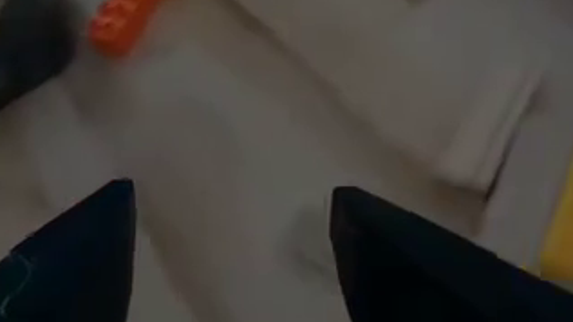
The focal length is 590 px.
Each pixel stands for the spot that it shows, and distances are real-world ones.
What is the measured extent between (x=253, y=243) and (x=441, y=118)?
119 mm

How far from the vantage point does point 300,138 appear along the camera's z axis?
1.129 ft

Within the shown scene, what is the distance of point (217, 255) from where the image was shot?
0.323 meters

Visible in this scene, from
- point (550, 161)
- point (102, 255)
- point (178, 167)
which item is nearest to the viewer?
point (102, 255)

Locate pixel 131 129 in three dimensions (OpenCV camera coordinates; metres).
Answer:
(-0.103, -0.021, 0.382)

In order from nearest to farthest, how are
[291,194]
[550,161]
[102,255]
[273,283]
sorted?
[102,255]
[550,161]
[273,283]
[291,194]

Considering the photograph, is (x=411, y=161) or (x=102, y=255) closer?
(x=102, y=255)

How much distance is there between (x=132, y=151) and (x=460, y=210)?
19.6cm

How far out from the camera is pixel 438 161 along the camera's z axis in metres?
0.302

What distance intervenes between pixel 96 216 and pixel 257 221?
0.800 feet

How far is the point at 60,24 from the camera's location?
0.426 m

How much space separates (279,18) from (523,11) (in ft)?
0.467

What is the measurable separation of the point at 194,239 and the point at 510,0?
0.731 feet

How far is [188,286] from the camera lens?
320 millimetres

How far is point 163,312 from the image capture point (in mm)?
317

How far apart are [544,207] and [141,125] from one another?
0.233 meters

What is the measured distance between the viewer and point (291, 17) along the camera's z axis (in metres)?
0.388

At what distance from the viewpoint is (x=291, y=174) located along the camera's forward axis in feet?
1.098

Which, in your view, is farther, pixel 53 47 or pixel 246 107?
pixel 53 47

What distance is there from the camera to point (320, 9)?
384mm

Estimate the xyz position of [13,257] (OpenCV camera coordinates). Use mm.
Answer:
(-34, 12, 70)

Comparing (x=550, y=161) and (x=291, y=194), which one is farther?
(x=291, y=194)

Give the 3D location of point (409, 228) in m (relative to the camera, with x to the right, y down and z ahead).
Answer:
(0.017, 0.009, 0.090)
